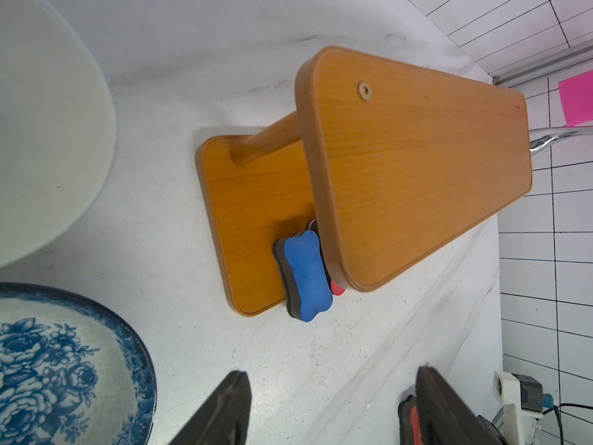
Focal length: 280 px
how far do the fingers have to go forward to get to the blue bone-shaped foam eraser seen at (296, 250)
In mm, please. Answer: Close to 135 millimetres.
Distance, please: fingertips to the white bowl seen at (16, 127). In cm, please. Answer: The gap is 19.4 centimetres.
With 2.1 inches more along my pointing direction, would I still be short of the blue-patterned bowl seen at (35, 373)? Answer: no
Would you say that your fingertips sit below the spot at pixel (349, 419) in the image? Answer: No.
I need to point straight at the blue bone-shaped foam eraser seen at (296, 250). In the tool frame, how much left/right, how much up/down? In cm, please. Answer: Go 2.2 centimetres left and 3.7 centimetres down.
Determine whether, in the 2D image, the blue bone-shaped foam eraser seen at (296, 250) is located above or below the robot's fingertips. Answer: In the 2D image, the blue bone-shaped foam eraser seen at (296, 250) is above the robot's fingertips.
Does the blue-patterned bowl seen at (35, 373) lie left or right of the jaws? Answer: Left!
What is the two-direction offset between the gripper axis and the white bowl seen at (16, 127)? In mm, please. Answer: You'd move 161 millimetres left and 64 millimetres up.
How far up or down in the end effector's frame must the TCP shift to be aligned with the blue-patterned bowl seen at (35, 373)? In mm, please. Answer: It's 43 millimetres down.
